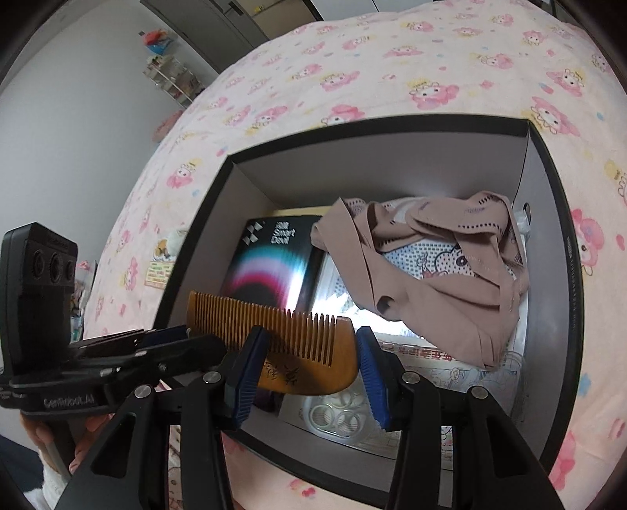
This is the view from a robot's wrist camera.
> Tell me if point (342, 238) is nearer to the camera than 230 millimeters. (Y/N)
Y
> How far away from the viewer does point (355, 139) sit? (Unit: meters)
0.176 meters
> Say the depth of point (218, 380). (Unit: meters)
0.074 meters
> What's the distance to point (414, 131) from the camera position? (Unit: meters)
0.149 meters
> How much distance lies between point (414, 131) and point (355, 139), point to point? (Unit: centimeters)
4.9 centimeters
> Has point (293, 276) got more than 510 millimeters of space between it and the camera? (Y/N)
N
